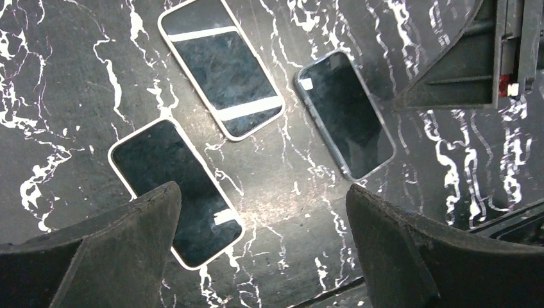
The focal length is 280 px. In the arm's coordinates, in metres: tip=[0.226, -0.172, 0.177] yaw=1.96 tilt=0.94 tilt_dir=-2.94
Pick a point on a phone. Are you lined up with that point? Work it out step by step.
Phone: at (216, 56)
Going straight down, the gripper lands at: (226, 178)
Gap right in the picture: about -0.014 m
Gap up in the picture: about 0.129 m
Picture right, in the arm's axes = (cos(yaw), sin(yaw)) = (cos(1.96), sin(1.96)) = (-0.379, 0.925)
Picture up, in the arm's axes = (-sin(yaw), cos(yaw)) = (-0.925, -0.379)
Move = gap right * picture right + gap up * picture up = -0.014 * (-0.379, 0.925) + 0.129 * (-0.925, -0.379) = (-0.114, -0.062) m
New position = tip + move = (0.226, -0.172) + (-0.114, -0.062) = (0.112, -0.234) m
Length of the move = sqrt((-0.114)^2 + (-0.062)^2) = 0.130 m
Lined up (within 0.02 m)? 0.130 >= 0.02, so no
